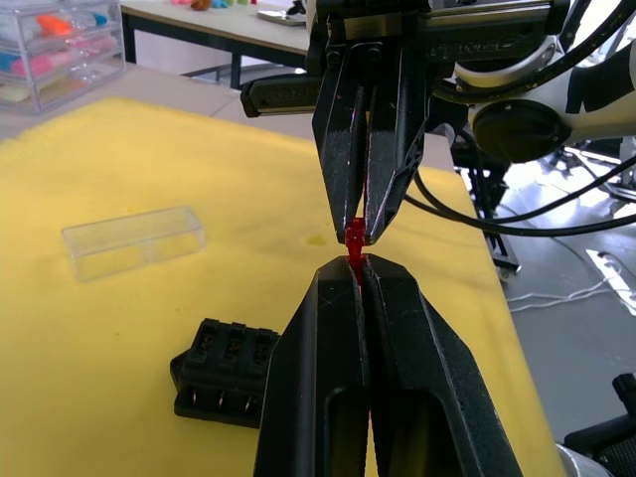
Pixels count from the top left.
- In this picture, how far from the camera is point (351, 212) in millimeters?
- About 100 mm
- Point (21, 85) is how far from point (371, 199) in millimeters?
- About 564 mm
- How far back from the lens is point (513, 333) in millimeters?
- About 300 mm
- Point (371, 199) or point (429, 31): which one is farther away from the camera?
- Point (429, 31)
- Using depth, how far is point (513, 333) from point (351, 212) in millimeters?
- About 259 mm
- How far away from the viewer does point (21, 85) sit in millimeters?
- About 474 mm
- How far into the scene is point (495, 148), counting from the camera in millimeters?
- About 305 mm
